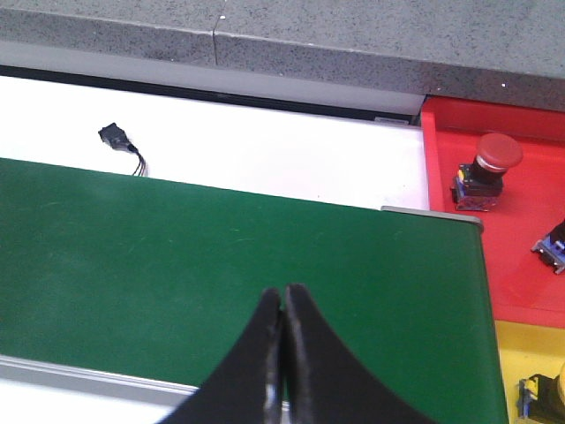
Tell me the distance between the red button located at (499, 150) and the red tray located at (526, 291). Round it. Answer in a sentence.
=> The distance is about 0.12 m.
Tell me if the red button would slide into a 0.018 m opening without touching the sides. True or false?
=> False
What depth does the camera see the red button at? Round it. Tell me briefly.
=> Around 0.36 m.
